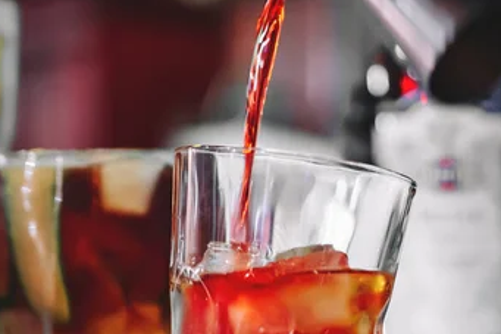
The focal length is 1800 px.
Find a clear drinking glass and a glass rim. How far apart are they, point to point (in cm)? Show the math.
Clear drinking glass: at (279, 293), depth: about 60.5 cm
Glass rim: at (304, 161), depth: about 61.9 cm
Gap in the image plane: about 4.4 cm
Depth gap = 61.9 - 60.5 = 1.4 cm
Total distance = sqrt(gap in the image plane^2 + depth gap^2) = sqrt(4.4^2 + 1.4^2) = 4.6 cm
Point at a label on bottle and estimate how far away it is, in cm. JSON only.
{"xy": [465, 253], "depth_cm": 76.8}
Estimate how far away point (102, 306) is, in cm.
69.9
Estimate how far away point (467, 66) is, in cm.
63.7
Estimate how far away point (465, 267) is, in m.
0.768
